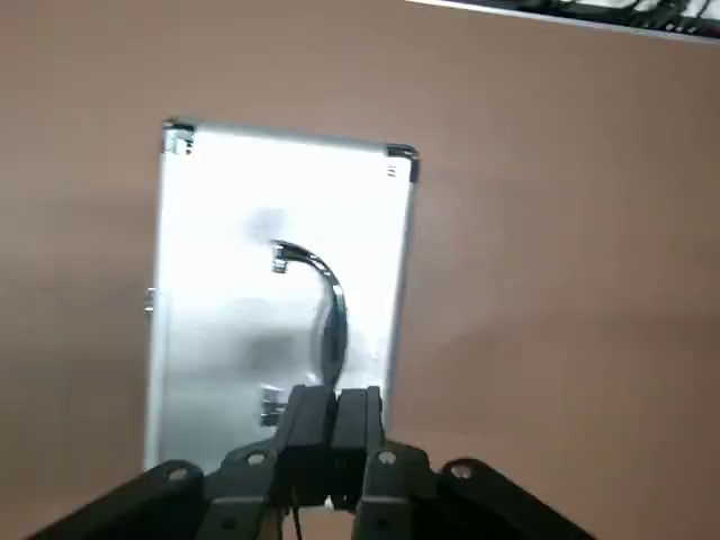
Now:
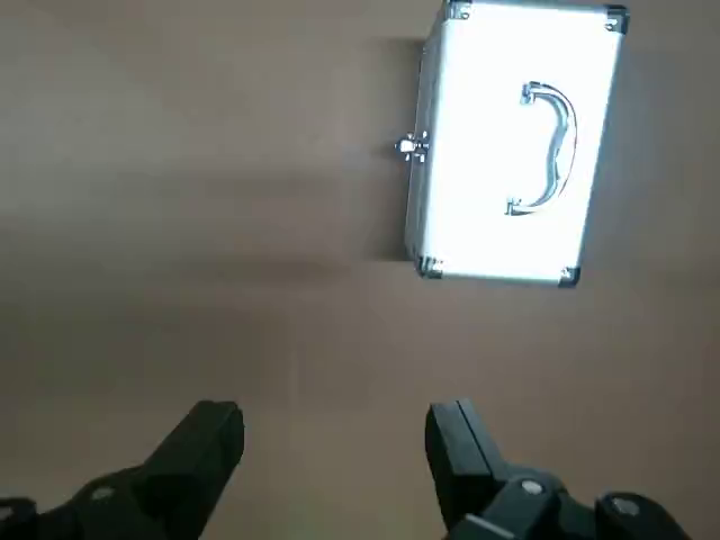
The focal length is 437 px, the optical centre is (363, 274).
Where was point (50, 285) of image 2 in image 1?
out of view
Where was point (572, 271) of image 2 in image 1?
hidden
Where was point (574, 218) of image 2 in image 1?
hidden
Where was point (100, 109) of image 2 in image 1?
out of view
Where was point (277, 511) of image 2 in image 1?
out of view
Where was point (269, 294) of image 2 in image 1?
[19, 463]
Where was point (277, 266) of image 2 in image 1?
[31, 425]
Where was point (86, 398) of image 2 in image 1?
out of view
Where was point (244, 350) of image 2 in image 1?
out of view
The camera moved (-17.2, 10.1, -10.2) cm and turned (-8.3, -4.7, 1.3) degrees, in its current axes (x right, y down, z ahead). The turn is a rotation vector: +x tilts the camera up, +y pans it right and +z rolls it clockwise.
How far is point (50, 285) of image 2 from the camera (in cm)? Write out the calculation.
In image 1: out of view, so can't triangulate
Depth by eye ≈ 56.8 cm
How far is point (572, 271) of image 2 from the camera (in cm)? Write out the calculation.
In image 1: hidden, so can't triangulate
Depth by eye ≈ 43.1 cm
